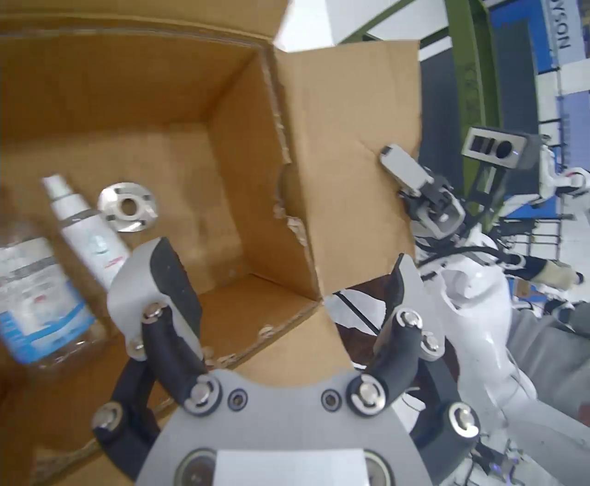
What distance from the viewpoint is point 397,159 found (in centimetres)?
20.4

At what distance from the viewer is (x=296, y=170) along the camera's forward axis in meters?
0.184

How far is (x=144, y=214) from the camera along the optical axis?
21.7 cm

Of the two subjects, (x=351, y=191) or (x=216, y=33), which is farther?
(x=351, y=191)

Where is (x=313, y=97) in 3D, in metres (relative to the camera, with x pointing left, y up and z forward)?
(-0.021, 0.122, 0.179)

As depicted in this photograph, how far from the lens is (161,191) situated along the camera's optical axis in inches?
9.24

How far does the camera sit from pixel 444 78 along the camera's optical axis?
40.09 inches

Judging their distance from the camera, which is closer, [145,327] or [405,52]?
[145,327]

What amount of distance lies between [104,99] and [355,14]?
2.023 m

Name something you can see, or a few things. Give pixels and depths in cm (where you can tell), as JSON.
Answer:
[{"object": "blue label", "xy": [32, 295]}, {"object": "round metal flange", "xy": [128, 206], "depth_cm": 21.5}, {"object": "white spray bottle", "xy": [85, 229]}]

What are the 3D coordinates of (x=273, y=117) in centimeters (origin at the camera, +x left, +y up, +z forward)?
(1.1, 10.3, 17.5)

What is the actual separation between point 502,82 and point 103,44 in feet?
4.463

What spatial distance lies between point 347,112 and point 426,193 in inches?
4.20

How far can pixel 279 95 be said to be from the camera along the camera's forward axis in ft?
0.559

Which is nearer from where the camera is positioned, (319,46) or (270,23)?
(270,23)

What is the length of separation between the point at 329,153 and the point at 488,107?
91.3 centimetres

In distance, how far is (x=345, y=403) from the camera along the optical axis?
0.055 m

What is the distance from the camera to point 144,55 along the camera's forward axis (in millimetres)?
132
